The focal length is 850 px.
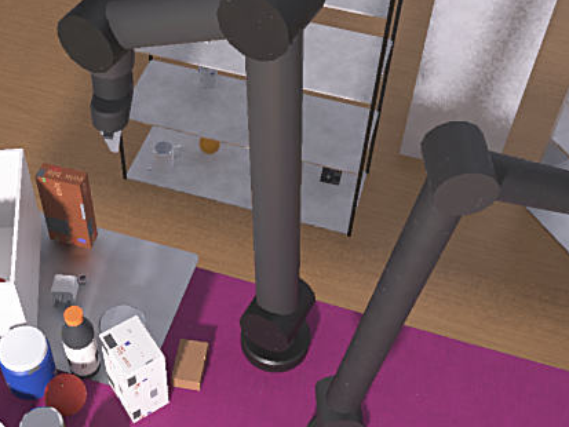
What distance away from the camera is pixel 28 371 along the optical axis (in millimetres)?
1392

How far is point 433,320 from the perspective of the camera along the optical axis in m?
2.726

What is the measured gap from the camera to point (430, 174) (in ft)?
2.984

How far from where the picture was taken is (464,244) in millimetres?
2923

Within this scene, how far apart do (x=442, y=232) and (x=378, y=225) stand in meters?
1.991

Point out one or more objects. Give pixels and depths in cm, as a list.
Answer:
- box [189,364]: 149.9 cm

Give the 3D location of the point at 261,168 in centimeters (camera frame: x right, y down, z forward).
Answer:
(-3.3, -6.2, 117.5)

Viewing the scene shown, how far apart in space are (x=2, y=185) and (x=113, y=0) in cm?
60.0

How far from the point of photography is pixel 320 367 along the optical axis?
154.3 cm

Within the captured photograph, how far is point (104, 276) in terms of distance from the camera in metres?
1.634

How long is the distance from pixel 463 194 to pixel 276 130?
0.302 meters

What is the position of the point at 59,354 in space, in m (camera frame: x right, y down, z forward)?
(-0.402, 0.252, 1.522)

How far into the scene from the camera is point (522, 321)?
2744mm

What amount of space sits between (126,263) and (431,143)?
88.7 cm

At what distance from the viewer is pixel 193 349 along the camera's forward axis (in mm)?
1518
